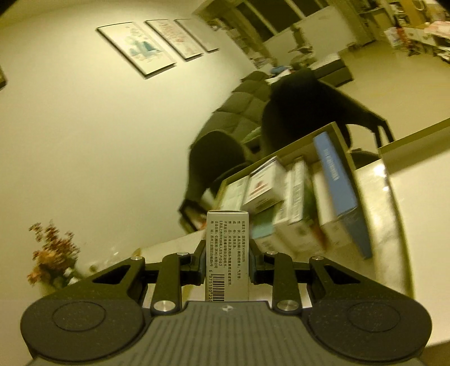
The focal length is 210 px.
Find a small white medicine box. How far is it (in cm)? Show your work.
Position in the image: (227, 253)
Opposite edges: (206, 255), (249, 255)
Apparent size = 249 − 206 = 43 px
Physical size ≈ 2.3 cm
Depth = focal length × physical size / apparent size = 210 × 2.3 / 43 = 11.2 cm
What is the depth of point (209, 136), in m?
1.156
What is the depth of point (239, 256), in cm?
11.1
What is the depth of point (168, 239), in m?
1.114
